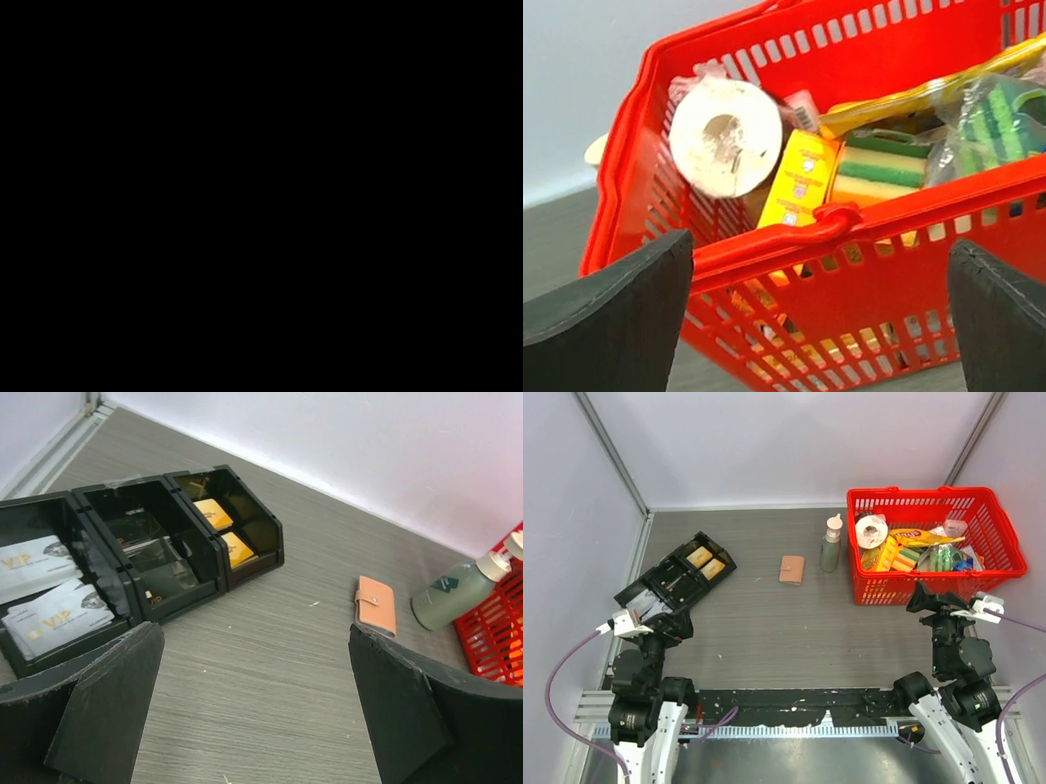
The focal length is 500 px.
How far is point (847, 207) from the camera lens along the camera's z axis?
24.1 centimetres

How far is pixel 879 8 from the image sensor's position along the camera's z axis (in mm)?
482

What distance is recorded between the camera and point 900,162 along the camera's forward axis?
14.99 inches

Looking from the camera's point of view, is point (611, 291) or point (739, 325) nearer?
point (611, 291)

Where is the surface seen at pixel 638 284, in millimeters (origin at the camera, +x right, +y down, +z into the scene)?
(-31, 19, 111)

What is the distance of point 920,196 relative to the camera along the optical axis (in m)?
0.250

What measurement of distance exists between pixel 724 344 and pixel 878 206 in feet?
0.554

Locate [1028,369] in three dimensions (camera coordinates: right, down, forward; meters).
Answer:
(0.044, 0.031, 0.087)

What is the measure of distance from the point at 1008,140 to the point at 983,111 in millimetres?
27

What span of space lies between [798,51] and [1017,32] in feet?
0.745

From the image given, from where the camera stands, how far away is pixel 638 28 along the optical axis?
2.291 feet

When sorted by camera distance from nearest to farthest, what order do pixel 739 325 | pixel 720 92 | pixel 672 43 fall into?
pixel 739 325
pixel 720 92
pixel 672 43

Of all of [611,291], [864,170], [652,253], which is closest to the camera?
[611,291]

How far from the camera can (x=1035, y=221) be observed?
10.87 inches

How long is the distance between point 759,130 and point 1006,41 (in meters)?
0.289

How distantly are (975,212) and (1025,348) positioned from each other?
0.613 ft

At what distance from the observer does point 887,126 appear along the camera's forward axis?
36.8 cm

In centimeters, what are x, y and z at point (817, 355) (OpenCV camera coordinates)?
(2.5, 11.9, 37.7)

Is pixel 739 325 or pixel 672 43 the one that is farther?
pixel 672 43

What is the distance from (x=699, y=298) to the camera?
296 mm

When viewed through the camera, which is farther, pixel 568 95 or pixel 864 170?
pixel 568 95

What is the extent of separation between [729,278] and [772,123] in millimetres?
173

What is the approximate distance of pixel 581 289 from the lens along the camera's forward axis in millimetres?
102
